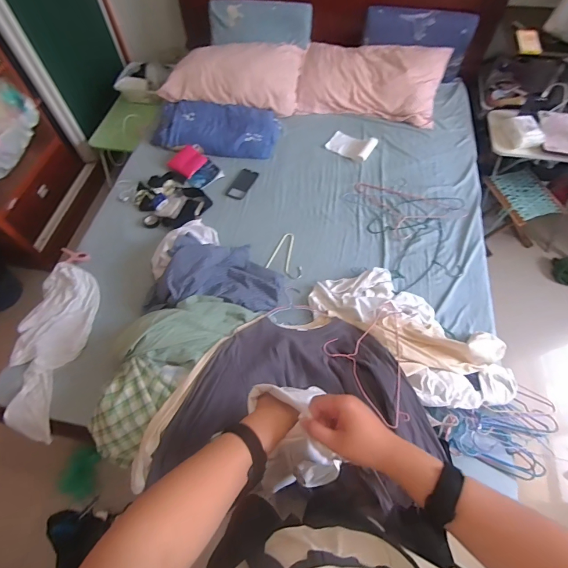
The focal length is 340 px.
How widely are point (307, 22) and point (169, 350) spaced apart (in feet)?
5.600

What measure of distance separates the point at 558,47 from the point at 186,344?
1953mm

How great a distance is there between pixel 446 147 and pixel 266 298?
1104 mm

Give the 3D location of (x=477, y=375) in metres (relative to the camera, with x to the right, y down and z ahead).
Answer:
(0.559, 0.264, 1.002)

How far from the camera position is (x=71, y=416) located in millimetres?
953

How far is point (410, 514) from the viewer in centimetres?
38.0

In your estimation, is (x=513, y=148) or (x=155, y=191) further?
(x=513, y=148)

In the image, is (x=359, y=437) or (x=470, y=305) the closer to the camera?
(x=359, y=437)

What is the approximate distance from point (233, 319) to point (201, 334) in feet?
0.461

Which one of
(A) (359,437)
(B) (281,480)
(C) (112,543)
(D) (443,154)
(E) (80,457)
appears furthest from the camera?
(D) (443,154)

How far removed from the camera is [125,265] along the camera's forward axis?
122.4 centimetres

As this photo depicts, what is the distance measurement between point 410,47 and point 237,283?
59.05 inches

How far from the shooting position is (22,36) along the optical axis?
1451 mm

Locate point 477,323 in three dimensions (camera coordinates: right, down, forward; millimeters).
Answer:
(622, 128, 1117)

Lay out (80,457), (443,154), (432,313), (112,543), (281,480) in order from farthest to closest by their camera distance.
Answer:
1. (443,154)
2. (80,457)
3. (432,313)
4. (281,480)
5. (112,543)

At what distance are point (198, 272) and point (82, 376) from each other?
1.481 ft

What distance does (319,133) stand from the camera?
5.227 feet

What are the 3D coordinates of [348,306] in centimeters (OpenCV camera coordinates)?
(20.2, 7.2, 109.0)

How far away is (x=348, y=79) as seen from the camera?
5.300ft

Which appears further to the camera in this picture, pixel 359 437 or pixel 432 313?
pixel 432 313

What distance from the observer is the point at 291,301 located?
112.0cm

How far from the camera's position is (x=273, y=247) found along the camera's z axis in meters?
1.243

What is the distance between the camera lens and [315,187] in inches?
55.89
